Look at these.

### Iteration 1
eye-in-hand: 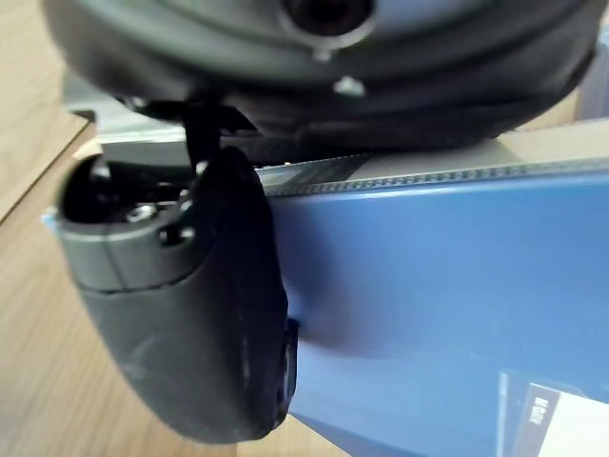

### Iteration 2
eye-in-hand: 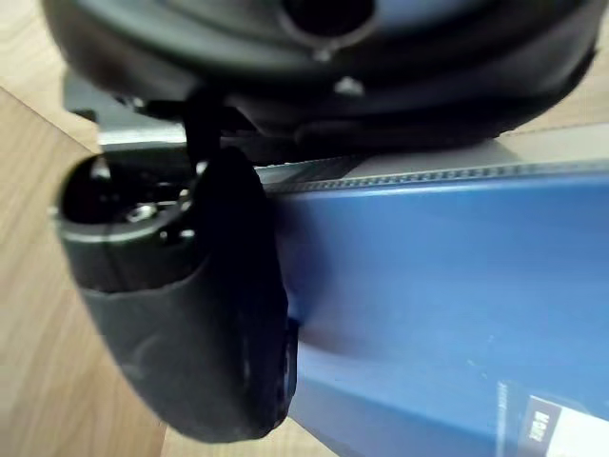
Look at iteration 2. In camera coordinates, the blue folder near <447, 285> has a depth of 6.8 centimeters.
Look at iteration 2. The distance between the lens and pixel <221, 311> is 5.8 centimeters.
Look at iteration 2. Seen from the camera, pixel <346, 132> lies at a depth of 5.9 centimeters.
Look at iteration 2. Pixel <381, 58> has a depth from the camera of 4.2 centimeters.
